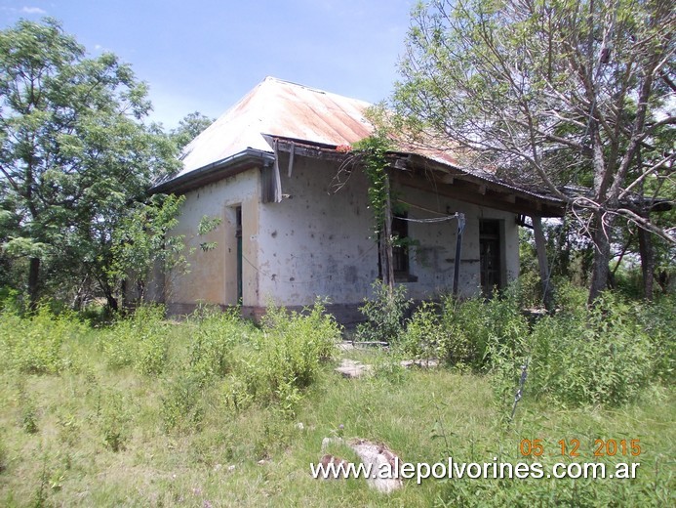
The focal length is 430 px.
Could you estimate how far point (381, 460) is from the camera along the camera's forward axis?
327 centimetres

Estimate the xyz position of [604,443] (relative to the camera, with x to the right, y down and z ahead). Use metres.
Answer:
(1.64, 1.16, 2.67)

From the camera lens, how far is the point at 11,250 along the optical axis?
8.28 metres

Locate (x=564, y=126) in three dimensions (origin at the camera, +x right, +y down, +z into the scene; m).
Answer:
(4.86, -2.74, 9.32)

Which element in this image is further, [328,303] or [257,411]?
[328,303]

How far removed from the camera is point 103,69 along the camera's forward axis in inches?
408

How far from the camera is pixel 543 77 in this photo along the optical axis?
6098 millimetres

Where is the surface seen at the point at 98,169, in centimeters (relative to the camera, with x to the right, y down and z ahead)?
(-520, -183, 939)

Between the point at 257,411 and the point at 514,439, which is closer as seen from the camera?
the point at 514,439

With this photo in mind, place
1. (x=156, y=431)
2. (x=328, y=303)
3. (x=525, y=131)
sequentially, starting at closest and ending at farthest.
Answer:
1. (x=156, y=431)
2. (x=525, y=131)
3. (x=328, y=303)

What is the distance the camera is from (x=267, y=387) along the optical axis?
468 centimetres

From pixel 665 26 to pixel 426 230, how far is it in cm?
613

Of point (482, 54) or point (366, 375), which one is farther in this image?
point (482, 54)

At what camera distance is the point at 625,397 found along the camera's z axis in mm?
3967

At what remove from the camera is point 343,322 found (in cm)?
911

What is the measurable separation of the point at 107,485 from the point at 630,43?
26.4ft

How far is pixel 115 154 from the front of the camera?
31.4ft

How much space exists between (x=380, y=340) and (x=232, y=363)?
93.1 inches

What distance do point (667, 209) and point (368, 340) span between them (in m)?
9.34

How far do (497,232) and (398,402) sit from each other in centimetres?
1006

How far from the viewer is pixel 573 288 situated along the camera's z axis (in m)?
11.6

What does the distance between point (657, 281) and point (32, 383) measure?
19.0 metres

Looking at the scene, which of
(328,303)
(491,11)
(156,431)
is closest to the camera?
(156,431)
